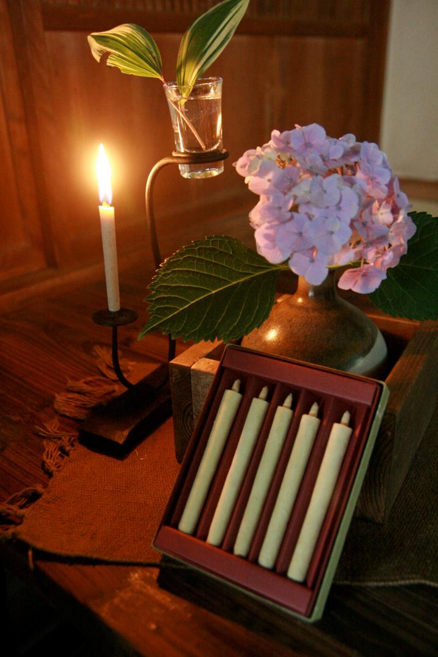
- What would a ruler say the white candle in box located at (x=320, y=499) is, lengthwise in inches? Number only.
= 4.7
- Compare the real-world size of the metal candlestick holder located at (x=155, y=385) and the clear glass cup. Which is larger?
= metal candlestick holder
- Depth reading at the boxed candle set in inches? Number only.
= 24.7
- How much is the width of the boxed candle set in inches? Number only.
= 4.8
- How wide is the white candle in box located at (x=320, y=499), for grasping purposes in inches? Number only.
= 0.5
